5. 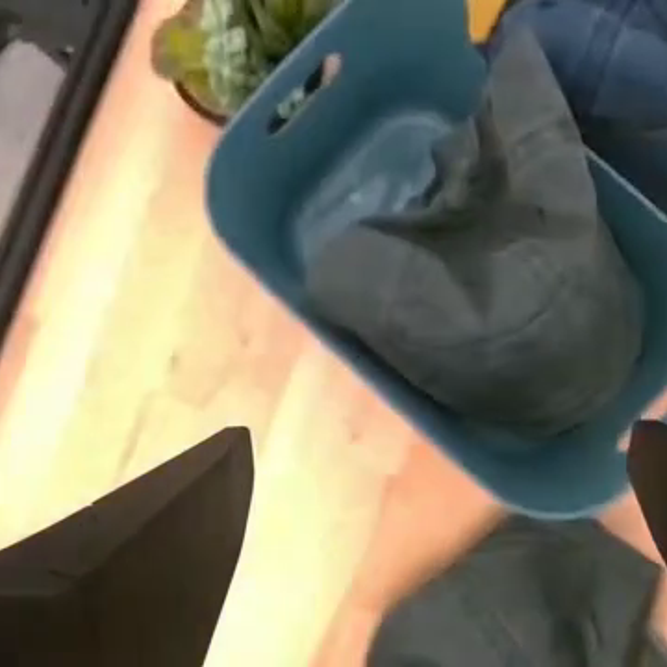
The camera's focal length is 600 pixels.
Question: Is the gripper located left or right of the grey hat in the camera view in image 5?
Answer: left

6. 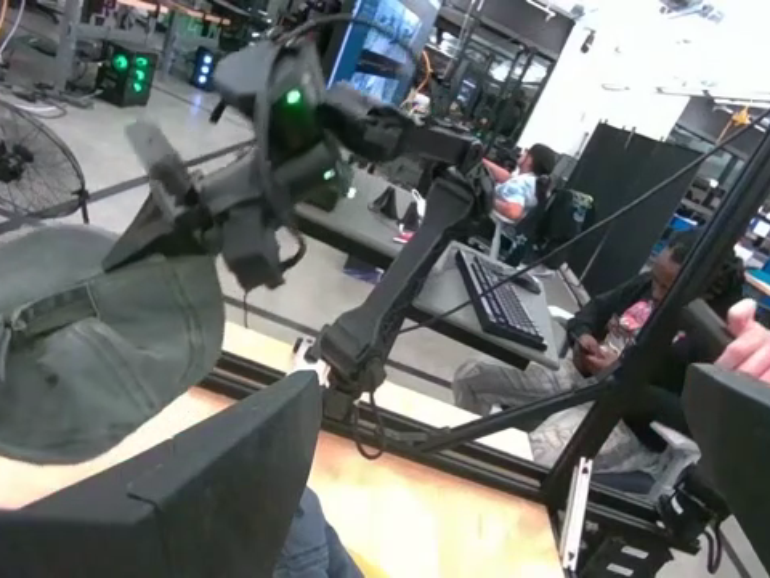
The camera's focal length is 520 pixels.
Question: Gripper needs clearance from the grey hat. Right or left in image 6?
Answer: right

